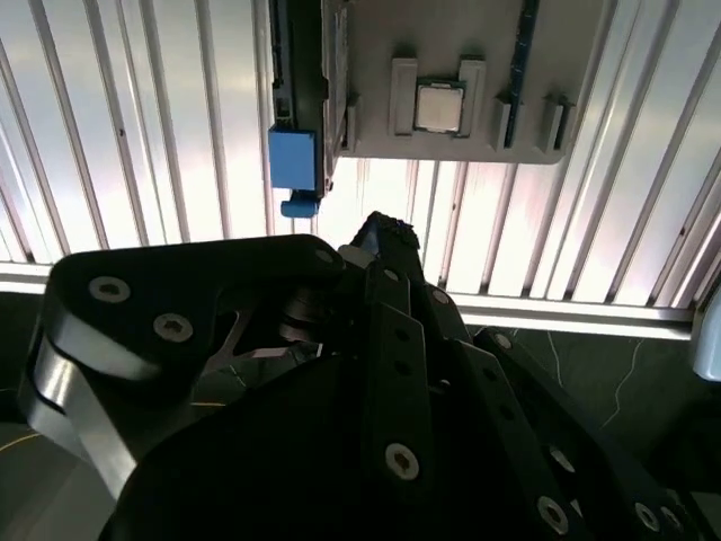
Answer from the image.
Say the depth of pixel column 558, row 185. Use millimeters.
367 mm
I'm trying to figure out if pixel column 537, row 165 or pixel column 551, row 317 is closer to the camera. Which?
pixel column 537, row 165
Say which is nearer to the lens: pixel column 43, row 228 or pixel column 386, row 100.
pixel column 386, row 100
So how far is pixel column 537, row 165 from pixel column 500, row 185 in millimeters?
32 mm
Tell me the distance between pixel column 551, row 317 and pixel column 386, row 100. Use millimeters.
262 mm
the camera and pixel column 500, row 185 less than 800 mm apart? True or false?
true
